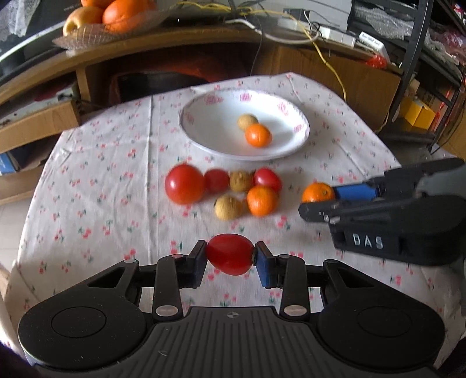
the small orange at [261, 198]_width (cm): 3.2
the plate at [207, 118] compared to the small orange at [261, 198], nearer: small orange
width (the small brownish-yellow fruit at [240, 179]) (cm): 2.5
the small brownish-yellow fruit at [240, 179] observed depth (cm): 23.4
